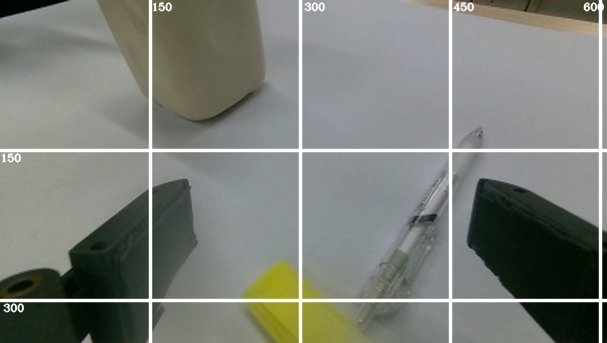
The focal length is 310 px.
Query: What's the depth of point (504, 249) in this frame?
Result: 0.081 m
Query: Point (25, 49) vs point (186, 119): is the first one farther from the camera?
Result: Yes
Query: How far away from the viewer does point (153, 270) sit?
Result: 0.070 m
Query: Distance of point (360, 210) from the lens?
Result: 0.164 m
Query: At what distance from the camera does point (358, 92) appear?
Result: 0.244 m
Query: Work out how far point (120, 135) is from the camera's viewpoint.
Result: 0.223 m
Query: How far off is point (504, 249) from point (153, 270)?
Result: 0.087 m
